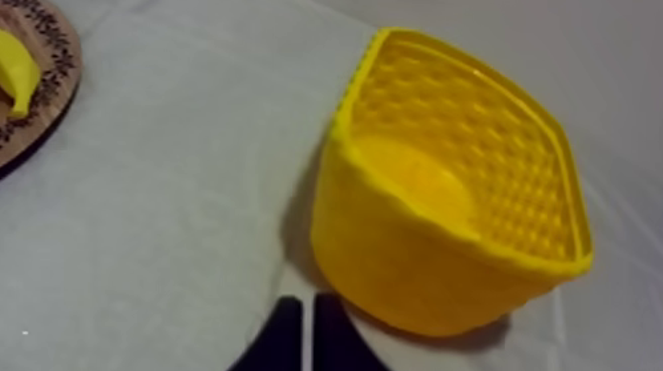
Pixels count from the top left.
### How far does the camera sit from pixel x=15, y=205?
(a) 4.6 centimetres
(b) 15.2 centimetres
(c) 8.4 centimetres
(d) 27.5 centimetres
d

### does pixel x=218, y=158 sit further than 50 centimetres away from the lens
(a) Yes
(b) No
b

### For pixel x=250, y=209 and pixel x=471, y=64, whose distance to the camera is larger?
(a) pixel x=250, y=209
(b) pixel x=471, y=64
b

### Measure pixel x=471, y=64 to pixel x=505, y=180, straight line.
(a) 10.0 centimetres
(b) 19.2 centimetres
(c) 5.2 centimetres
a

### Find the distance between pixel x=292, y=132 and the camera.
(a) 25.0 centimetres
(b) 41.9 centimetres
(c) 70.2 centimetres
b

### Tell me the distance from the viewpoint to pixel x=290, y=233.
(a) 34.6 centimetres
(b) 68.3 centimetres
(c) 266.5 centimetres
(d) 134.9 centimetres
a

